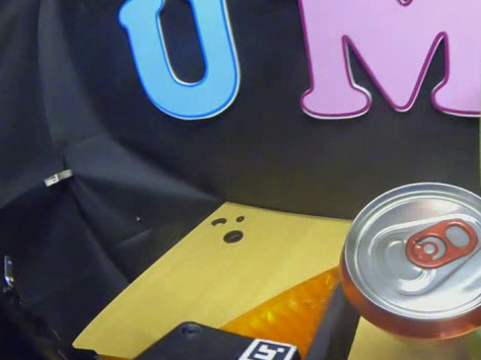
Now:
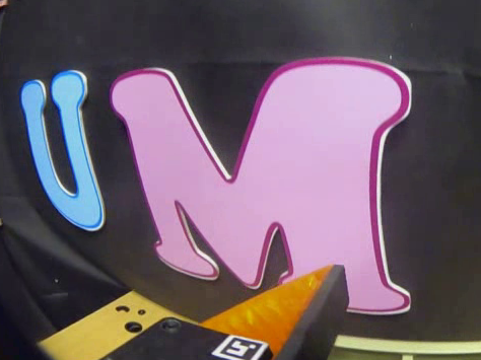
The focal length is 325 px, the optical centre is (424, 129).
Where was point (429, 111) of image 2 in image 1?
out of view
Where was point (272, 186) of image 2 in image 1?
[442, 3]
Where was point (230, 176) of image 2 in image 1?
[406, 1]
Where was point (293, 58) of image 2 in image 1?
out of view
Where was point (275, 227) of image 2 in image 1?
[440, 36]
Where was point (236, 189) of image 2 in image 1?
[410, 10]
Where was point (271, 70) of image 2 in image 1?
out of view
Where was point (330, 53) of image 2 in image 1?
out of view
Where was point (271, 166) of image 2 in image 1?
out of view
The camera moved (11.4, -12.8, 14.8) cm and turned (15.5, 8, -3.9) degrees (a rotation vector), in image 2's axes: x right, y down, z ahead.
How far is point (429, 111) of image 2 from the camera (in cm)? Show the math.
In image 1: out of view, so can't triangulate
Estimated depth ≈ 24.9 cm
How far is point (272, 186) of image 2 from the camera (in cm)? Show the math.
In image 1: (442, 3)
Lens distortion: too large to triangulate
Estimated depth ≈ 26.7 cm
